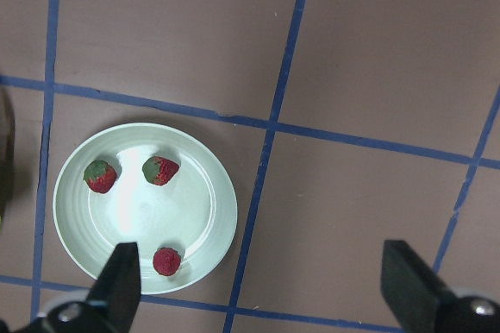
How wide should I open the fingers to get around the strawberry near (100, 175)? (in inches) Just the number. 1.2
